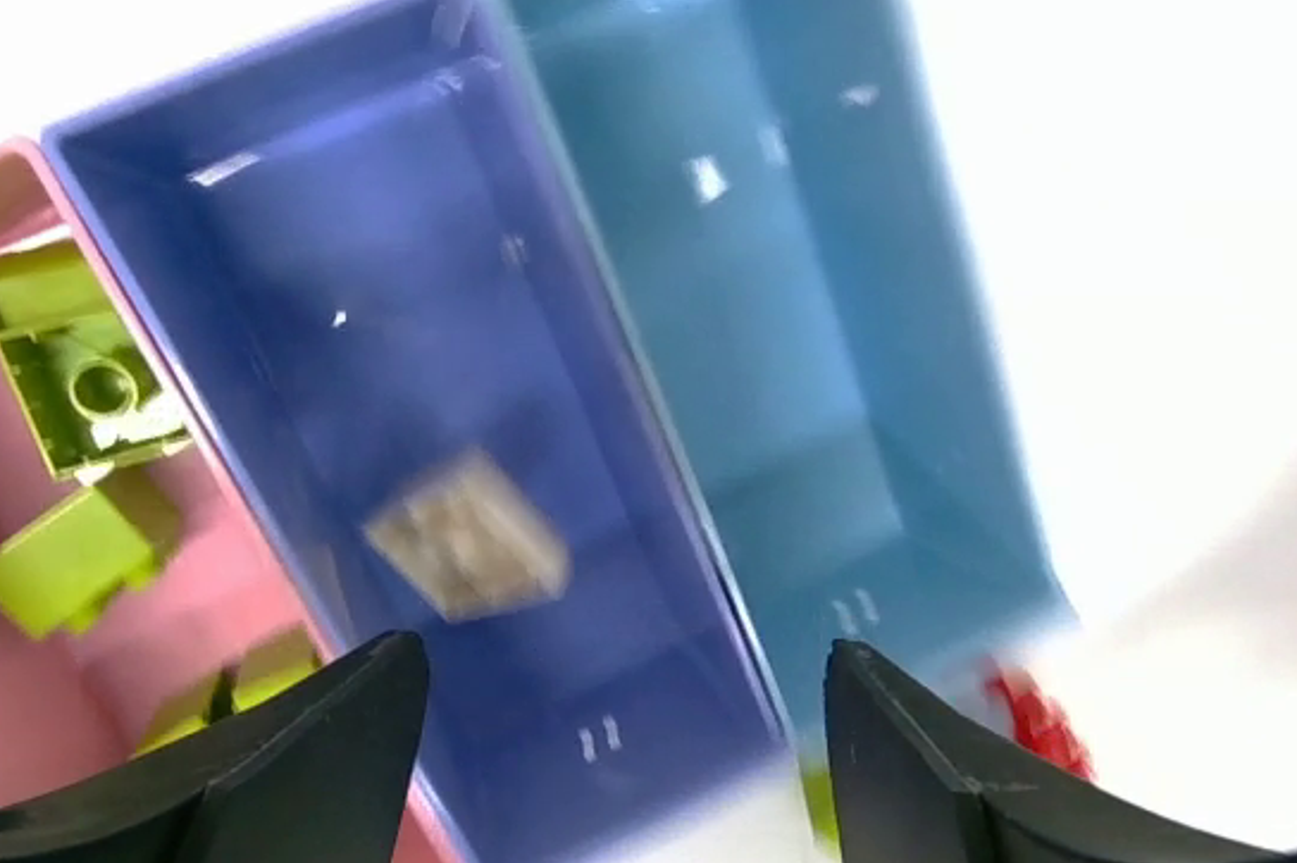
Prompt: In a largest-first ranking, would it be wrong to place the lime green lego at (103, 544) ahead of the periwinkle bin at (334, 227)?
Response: yes

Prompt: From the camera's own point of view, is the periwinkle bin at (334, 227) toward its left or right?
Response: left

